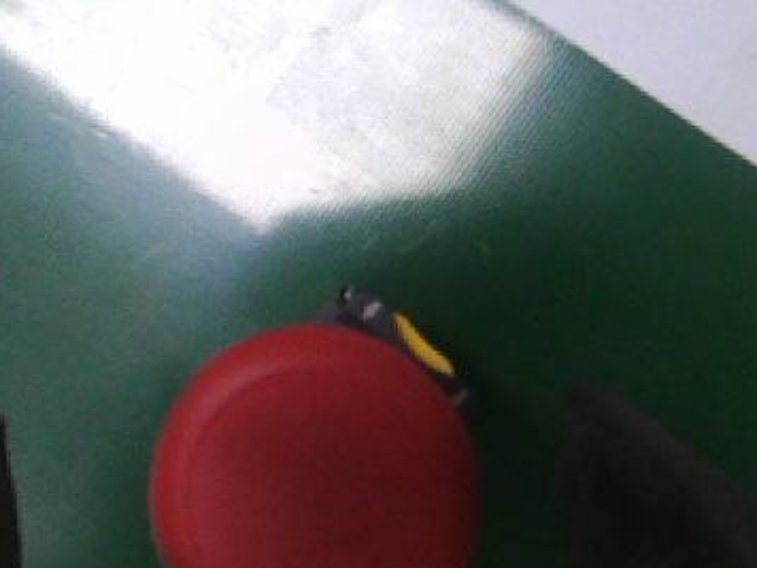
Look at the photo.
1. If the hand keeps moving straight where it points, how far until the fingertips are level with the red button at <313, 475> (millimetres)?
14 mm
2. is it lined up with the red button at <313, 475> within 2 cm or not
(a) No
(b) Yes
b
